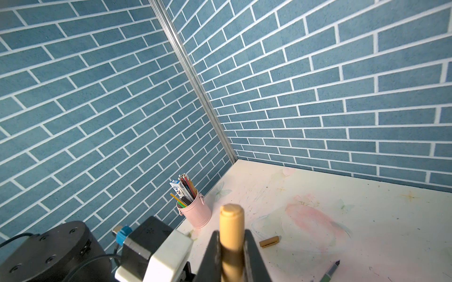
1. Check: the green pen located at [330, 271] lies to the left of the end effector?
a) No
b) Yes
a)
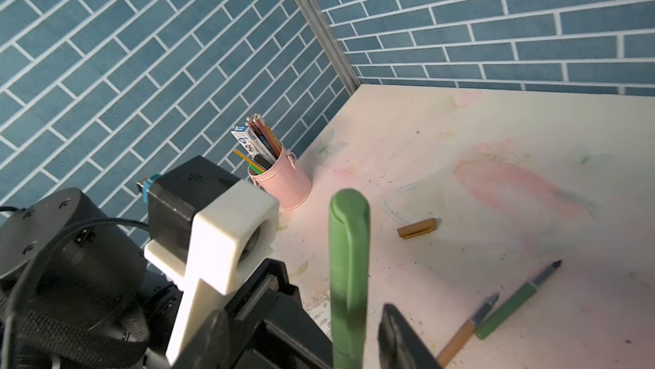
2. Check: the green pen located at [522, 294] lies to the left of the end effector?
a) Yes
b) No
b)
